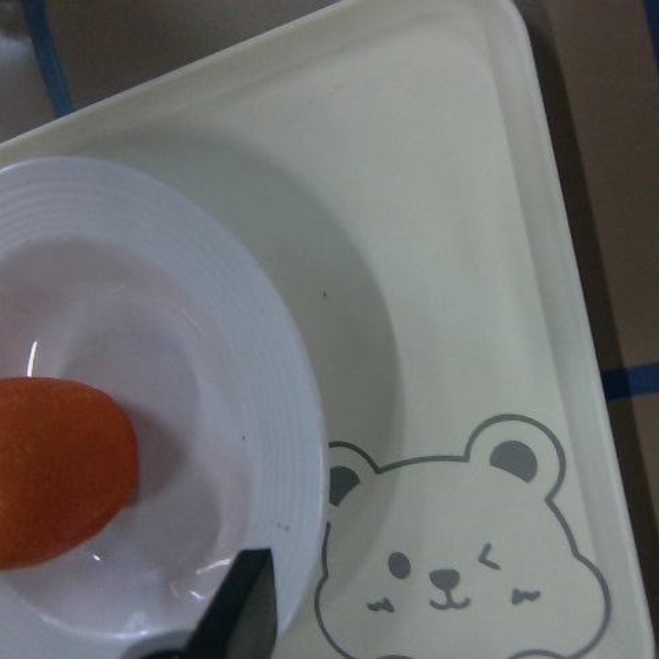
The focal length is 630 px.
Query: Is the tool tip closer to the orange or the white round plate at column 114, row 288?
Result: The orange.
